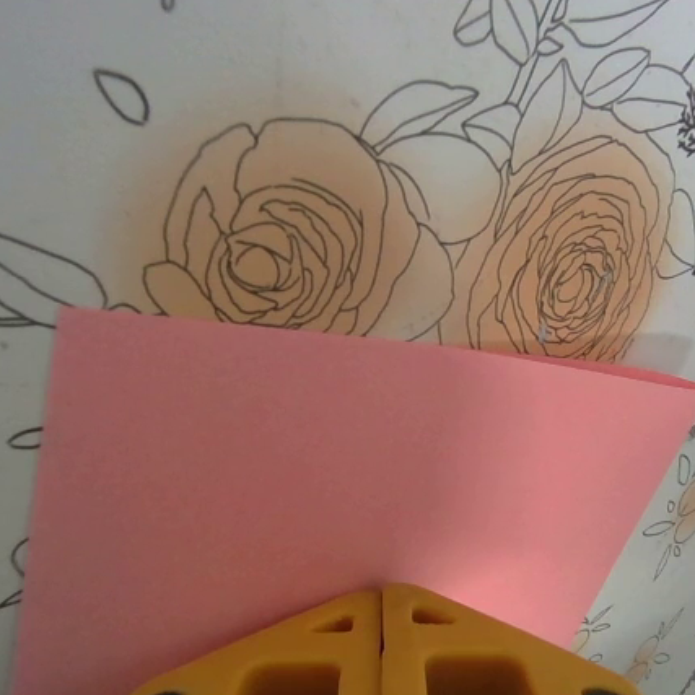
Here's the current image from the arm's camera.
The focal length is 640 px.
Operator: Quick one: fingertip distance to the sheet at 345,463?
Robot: It measures 3.2 centimetres.
